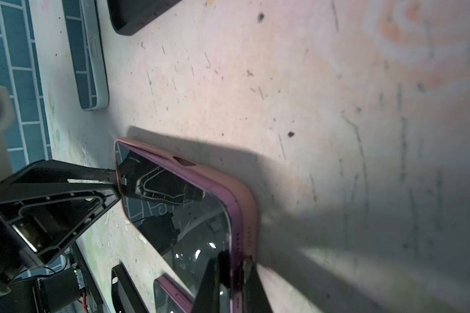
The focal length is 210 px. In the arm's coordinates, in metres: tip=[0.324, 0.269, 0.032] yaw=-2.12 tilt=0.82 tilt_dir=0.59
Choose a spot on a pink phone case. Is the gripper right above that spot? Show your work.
Pink phone case: pixel (221, 185)
Where the gripper would land: (249, 249)
Offset right in the image ~ -0.004 m
Offset up in the image ~ 0.035 m
Image right, in the arm's axes = (cos(yaw), sin(yaw)) = (cos(-2.12), sin(-2.12)) = (-0.522, -0.853)
Image up, in the arm's axes = (-sin(yaw), cos(yaw)) = (0.853, -0.522)
Move = offset right * image right + offset up * image up = -0.004 * (-0.522, -0.853) + 0.035 * (0.853, -0.522) = (0.032, -0.015) m
New position = tip + move = (0.324, 0.269) + (0.032, -0.015) = (0.356, 0.254) m
Distance to move = sqrt(0.032**2 + (-0.015)**2) = 0.035 m
Lined up (within 0.02 m)? 0.035 >= 0.02, so no
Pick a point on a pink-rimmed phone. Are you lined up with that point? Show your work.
Pink-rimmed phone: pixel (189, 207)
Where the gripper would land: (249, 249)
Offset right in the image ~ -0.030 m
Offset up in the image ~ 0.018 m
Image right, in the arm's axes = (cos(yaw), sin(yaw)) = (cos(-2.12), sin(-2.12)) = (-0.522, -0.853)
Image up, in the arm's axes = (-sin(yaw), cos(yaw)) = (0.853, -0.522)
Move = offset right * image right + offset up * image up = -0.030 * (-0.522, -0.853) + 0.018 * (0.853, -0.522) = (0.031, 0.016) m
New position = tip + move = (0.324, 0.269) + (0.031, 0.016) = (0.355, 0.285) m
Distance to move = sqrt(0.031**2 + 0.016**2) = 0.035 m
Lined up (within 0.02 m)? 0.035 >= 0.02, so no
